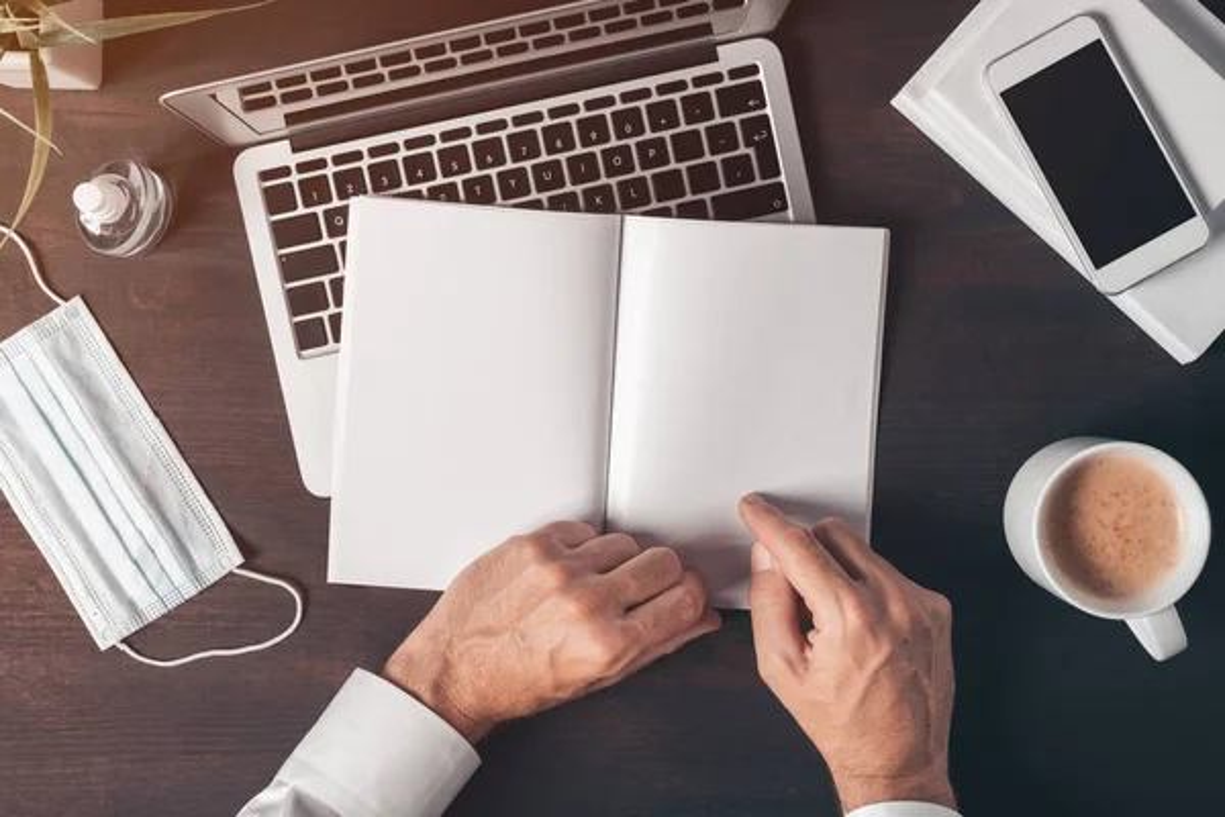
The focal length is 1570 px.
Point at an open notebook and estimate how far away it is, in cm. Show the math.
Position in the image: (595, 382)
Edge pixels: (337, 407), (876, 358)
Size in pixels = √((876 − 337)² + (407 − 358)²) = 541 px
Physical size ≈ 28.8 cm
Depth = focal length × physical size / size in pixels = 1570 × 28.8 / 541 = 83.6 cm
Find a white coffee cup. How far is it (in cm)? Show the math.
Position in the image: (1048, 574)
Edge pixels: (1021, 466), (1185, 632)
Size in pixels = √((1185 − 1021)² + (632 − 466)²) = 233 px
Physical size ≈ 12.0 cm
Depth = focal length × physical size / size in pixels = 1570 × 12.0 / 233 = 80.9 cm
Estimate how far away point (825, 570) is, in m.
0.801
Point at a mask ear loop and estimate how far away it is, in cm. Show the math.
Position in the image: (229, 650)
Edge pixels: (141, 662), (301, 601)
Size in pixels = √((301 − 141)² + (662 − 601)²) = 171 px
Physical size ≈ 9.4 cm
Depth = focal length × physical size / size in pixels = 1570 × 9.4 / 171 = 86.3 cm
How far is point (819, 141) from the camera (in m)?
0.876
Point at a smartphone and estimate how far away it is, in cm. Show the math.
Position in the image: (1097, 156)
Edge pixels: (1036, 39), (1160, 270)
Size in pixels = √((1160 − 1036)² + (270 − 39)²) = 262 px
Physical size ≈ 13.6 cm
Depth = focal length × physical size / size in pixels = 1570 × 13.6 / 262 = 81.5 cm
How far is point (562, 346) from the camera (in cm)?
83.2
